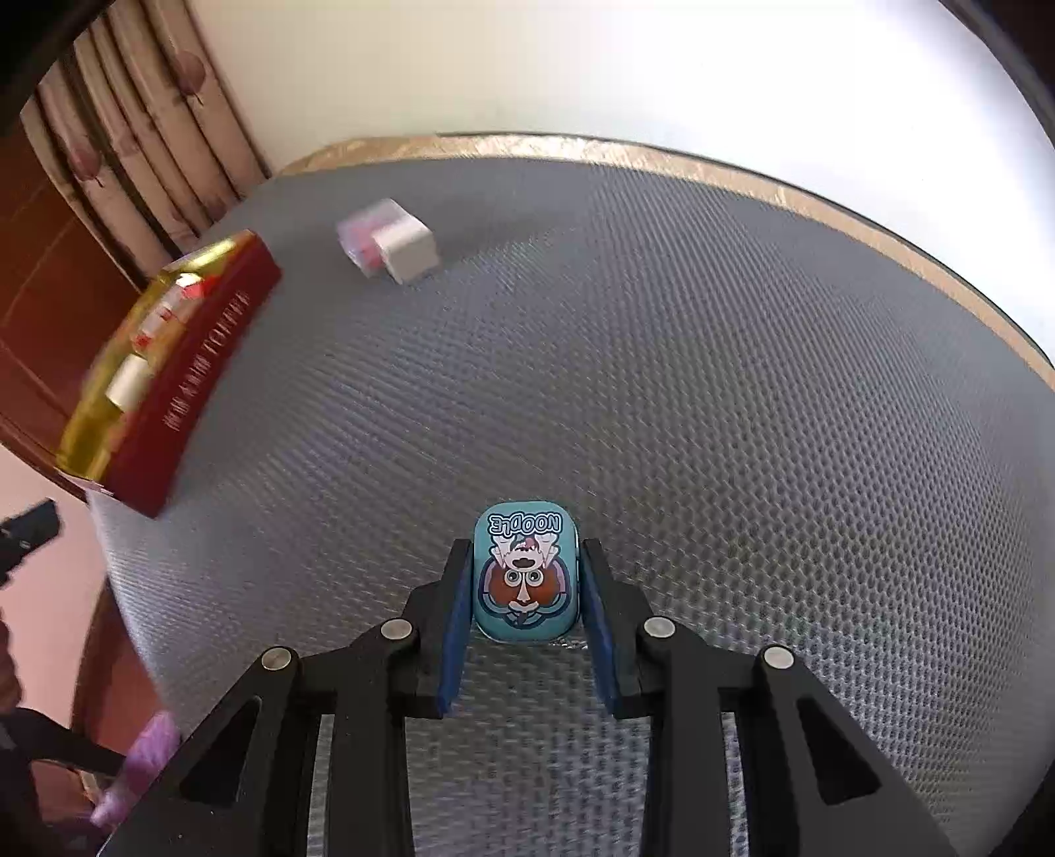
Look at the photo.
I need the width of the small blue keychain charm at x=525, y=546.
The small blue keychain charm at x=525, y=546: about 2.6 cm.
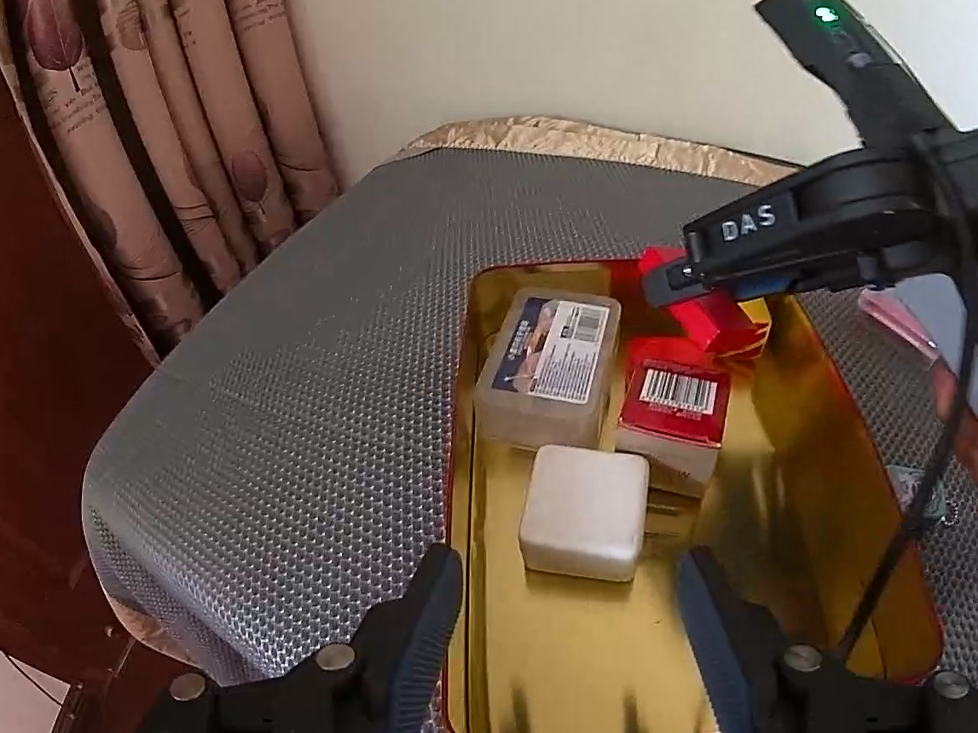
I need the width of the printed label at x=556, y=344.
The printed label at x=556, y=344: about 4.7 cm.
